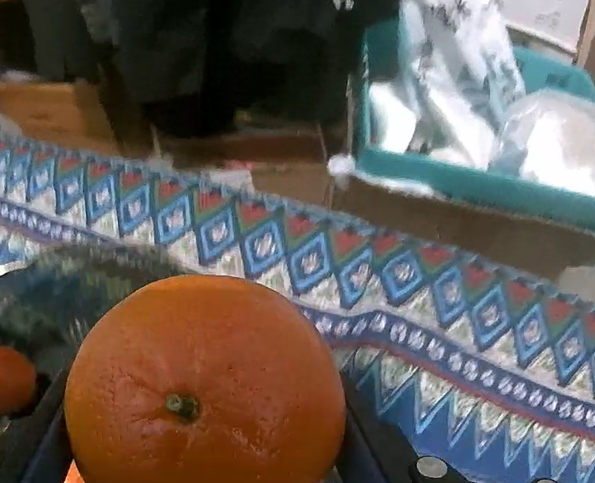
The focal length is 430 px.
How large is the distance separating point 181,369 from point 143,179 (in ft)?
0.945

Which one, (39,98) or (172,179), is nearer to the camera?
(172,179)

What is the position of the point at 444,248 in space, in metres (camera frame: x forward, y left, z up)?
(0.286, -0.101, -0.004)

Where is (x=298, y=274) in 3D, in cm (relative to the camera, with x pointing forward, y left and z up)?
(29.5, -0.1, -2.3)

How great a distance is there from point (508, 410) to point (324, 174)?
46.5cm

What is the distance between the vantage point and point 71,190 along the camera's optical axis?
0.335 m

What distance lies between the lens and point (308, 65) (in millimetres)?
539

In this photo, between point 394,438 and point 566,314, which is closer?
point 394,438

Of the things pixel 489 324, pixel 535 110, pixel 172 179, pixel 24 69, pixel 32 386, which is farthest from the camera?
pixel 24 69

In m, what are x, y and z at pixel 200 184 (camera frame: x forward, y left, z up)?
(0.330, 0.075, 0.045)

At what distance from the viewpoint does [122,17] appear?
0.418 m

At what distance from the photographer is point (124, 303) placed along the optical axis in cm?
8.8

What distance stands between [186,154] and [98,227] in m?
0.450

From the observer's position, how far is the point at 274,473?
0.241ft

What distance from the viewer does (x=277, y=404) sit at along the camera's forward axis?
0.251 feet

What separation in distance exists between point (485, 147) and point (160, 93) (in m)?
0.386

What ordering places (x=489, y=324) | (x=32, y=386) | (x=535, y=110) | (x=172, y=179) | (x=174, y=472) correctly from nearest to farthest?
(x=174, y=472) < (x=32, y=386) < (x=489, y=324) < (x=172, y=179) < (x=535, y=110)

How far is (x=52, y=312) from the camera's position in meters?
0.283

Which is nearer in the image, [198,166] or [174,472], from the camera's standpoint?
[174,472]

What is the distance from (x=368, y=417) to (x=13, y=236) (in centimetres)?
34.9

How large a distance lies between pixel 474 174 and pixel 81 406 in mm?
395

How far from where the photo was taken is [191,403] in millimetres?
70

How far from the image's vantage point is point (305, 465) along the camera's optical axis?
0.078 m
